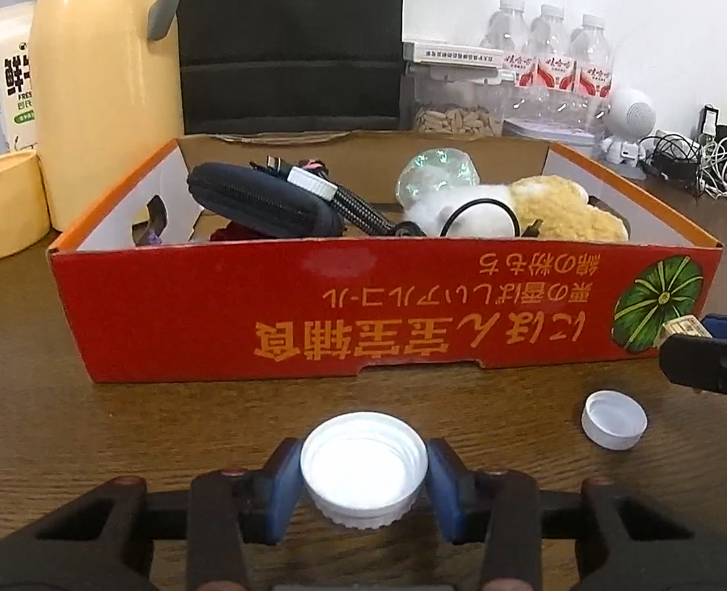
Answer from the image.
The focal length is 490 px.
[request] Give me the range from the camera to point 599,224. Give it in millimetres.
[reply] 239 mm
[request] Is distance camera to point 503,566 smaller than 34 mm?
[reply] No
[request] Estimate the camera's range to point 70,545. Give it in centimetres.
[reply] 6.1 cm
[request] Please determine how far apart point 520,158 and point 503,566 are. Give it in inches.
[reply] 15.7 in
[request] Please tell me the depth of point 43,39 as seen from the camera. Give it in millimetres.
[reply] 297 mm
